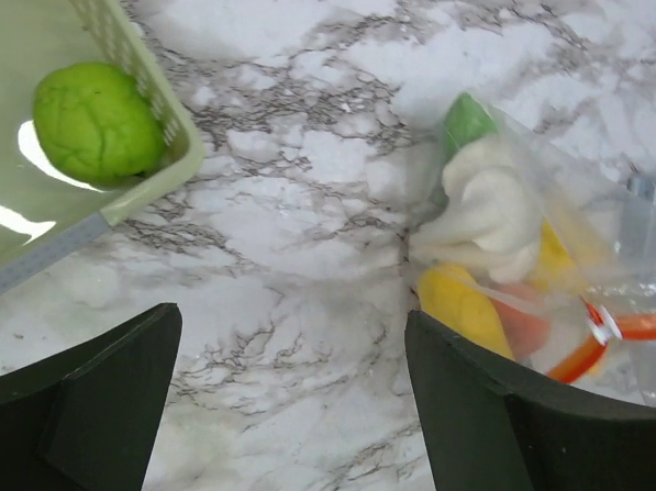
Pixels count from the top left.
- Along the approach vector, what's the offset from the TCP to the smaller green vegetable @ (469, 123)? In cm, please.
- About 21.4 centimeters.
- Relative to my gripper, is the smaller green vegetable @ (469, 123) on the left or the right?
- Right, judging by the image.
